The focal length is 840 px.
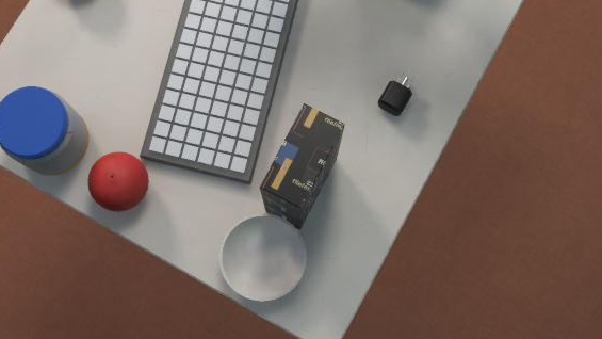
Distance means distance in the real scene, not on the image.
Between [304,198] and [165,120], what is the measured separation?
248 millimetres

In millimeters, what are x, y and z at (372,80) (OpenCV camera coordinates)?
(83, -104, 975)

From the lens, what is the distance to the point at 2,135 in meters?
0.863

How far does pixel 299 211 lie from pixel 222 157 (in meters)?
0.174

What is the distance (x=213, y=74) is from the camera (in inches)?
37.71

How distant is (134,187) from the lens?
89.7cm

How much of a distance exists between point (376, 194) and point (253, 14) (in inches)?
10.03

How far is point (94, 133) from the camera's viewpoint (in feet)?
3.154

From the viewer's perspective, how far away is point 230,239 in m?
0.920

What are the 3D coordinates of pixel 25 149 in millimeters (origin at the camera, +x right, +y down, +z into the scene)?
(-287, -20, 861)

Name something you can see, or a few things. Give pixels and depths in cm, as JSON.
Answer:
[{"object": "box", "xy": [302, 165], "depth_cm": 78.3}, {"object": "charger", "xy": [395, 96], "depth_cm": 94.4}, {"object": "bowl", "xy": [262, 257], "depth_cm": 93.2}, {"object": "jar", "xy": [41, 130], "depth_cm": 86.5}]

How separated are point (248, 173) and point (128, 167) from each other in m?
0.134

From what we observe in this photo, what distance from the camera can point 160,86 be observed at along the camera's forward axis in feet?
3.145

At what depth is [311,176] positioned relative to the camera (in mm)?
781

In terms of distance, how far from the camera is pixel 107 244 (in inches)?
73.72
